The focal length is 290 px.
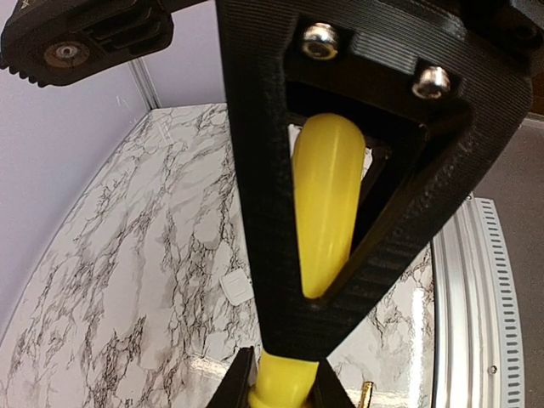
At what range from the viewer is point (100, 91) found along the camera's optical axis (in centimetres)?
60.4

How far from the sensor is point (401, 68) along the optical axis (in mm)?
42

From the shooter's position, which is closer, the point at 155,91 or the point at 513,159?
the point at 513,159

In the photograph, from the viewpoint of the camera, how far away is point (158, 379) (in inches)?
11.76

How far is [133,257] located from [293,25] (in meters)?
0.469

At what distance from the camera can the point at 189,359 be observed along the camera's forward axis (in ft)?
1.033

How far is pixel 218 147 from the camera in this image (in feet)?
1.906

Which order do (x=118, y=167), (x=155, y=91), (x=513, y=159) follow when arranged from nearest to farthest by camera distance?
(x=513, y=159) → (x=118, y=167) → (x=155, y=91)

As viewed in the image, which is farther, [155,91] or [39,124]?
[155,91]

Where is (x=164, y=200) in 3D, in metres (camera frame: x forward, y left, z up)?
(0.504, 0.209, 0.018)

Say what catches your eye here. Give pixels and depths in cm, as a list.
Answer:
- screwdriver (327,204): 5.8 cm

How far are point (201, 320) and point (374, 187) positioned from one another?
339 mm

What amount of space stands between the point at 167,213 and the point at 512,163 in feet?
2.215

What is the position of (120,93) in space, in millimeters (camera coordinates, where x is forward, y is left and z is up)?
(672, 436, 322)

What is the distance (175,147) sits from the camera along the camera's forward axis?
0.610m

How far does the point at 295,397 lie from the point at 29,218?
650 millimetres

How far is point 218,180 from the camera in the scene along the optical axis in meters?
0.515

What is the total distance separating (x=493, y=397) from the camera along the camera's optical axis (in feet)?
0.718
